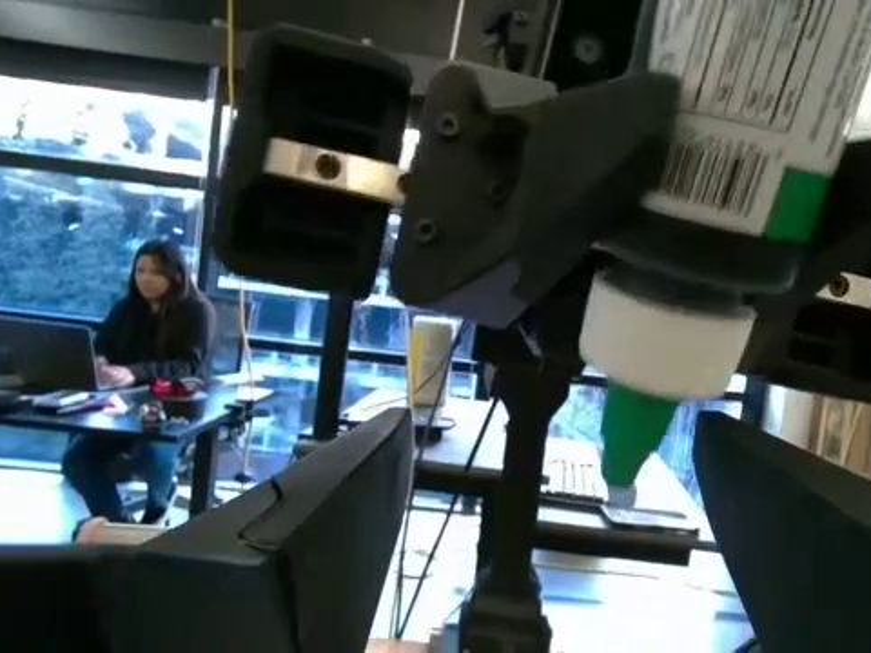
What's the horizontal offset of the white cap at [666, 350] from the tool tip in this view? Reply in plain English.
The TCP must translate sideways to align with the white cap at [666, 350], by 0.7 in right.

